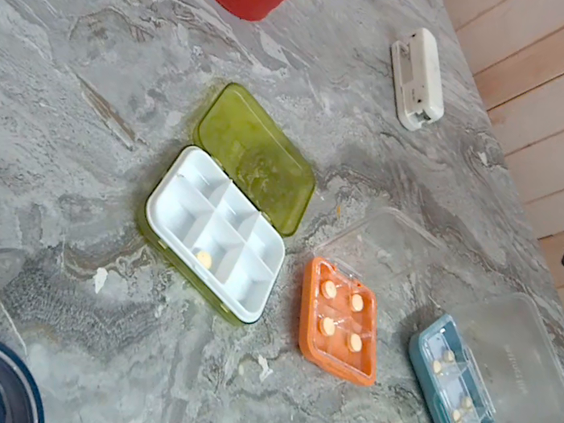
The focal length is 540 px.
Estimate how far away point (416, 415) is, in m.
0.41
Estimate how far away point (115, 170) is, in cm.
30.7
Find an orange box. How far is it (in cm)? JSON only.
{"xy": [327, 349], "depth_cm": 35.4}
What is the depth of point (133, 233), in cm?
30.0
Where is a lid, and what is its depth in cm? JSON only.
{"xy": [240, 134], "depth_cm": 38.2}
